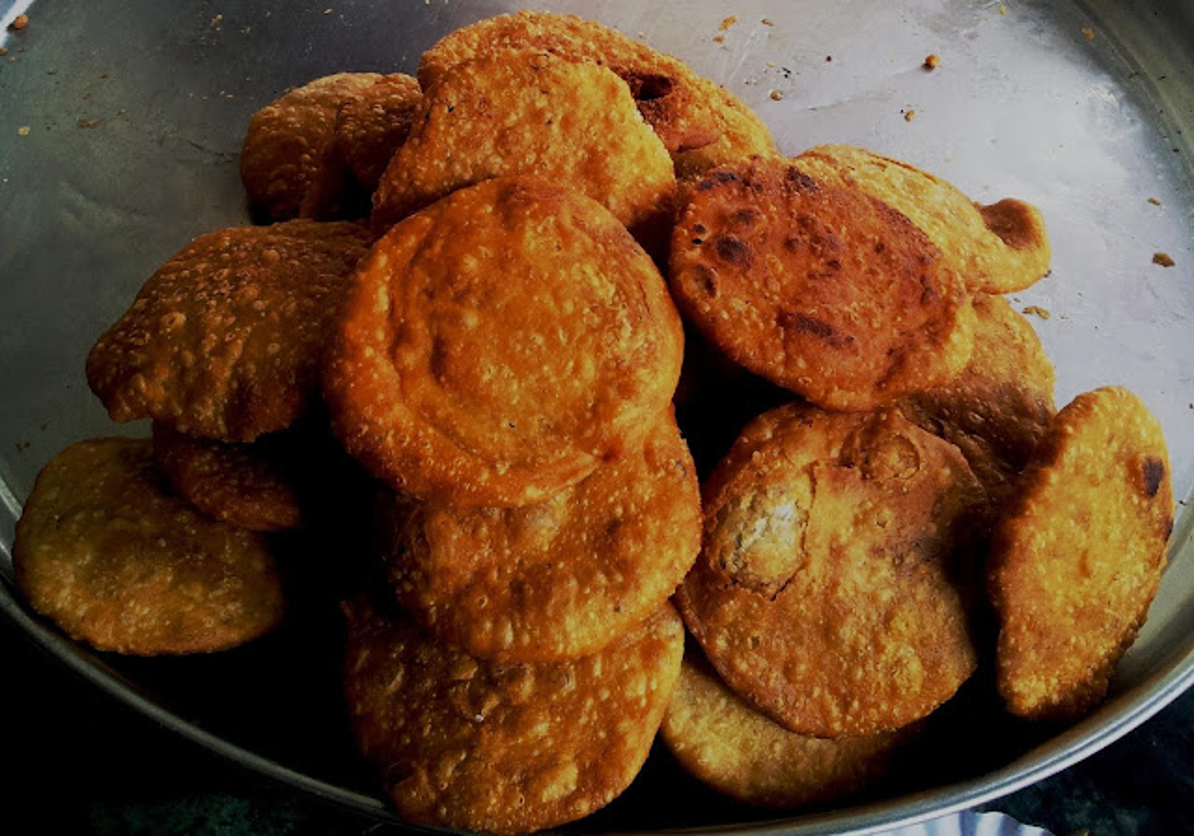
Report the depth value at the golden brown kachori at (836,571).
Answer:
41.2 cm, roughly.
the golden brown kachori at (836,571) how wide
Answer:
It's about 9.3 cm across.
